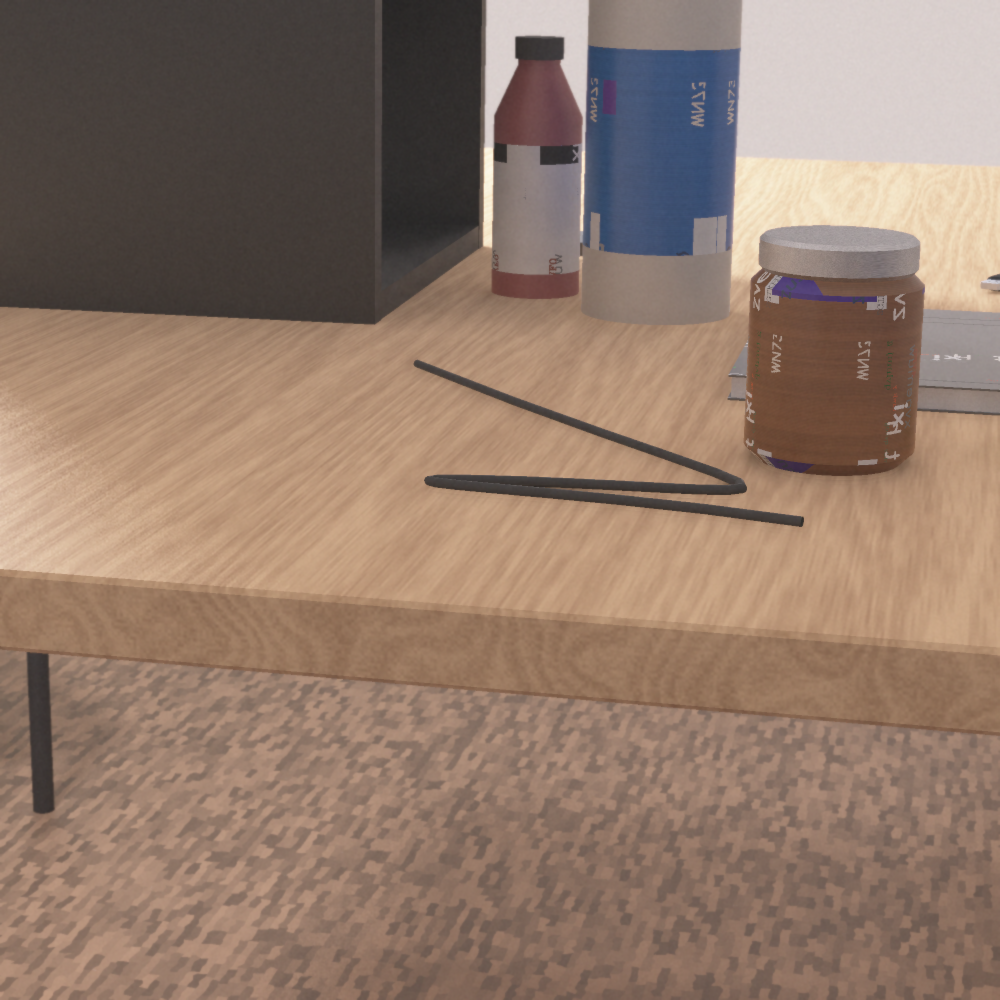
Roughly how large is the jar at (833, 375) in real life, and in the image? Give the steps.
Actual size: about 10.7 cm
Endpoints: (829, 475), (840, 226)
Size in the image = sqrt((840 - 829)^2 + (475 - 226)^2) = 249 px
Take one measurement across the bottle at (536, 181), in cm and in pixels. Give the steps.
Actual size: about 15.7 cm
Endpoints: (535, 298), (539, 36)
Size in the image = sqrt((539 - 535)^2 + (298 - 36)^2) = 262 px
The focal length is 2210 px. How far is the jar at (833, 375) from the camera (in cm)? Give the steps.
Distance from the camera = focal length * actual size / size in the image = 2210 * 10.7 / 249 = 95.0 cm
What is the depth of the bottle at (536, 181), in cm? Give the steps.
Distance from the camera = focal length * actual size / size in the image = 2210 * 15.7 / 262 = 132.4 cm
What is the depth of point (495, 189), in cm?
134.8
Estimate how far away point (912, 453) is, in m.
0.94
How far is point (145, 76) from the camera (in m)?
1.24
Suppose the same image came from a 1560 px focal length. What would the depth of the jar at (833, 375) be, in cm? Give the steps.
Distance from the camera = focal length * actual size / size in the image = 1560 * 10.7 / 249 = 67.0 cm
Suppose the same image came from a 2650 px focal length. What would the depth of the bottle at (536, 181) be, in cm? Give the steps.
Distance from the camera = focal length * actual size / size in the image = 2650 * 15.7 / 262 = 158.8 cm
